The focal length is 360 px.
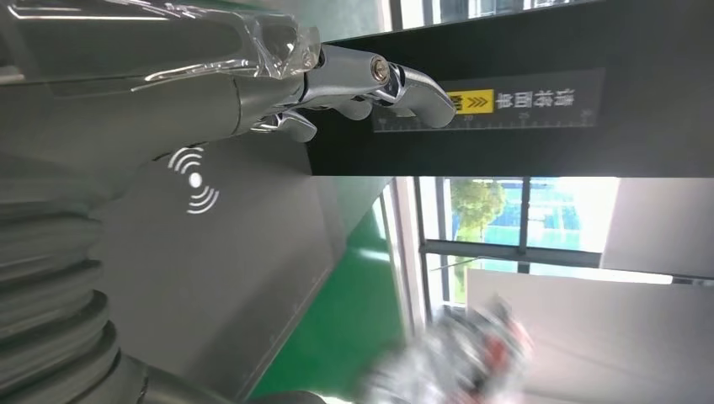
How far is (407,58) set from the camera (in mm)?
330
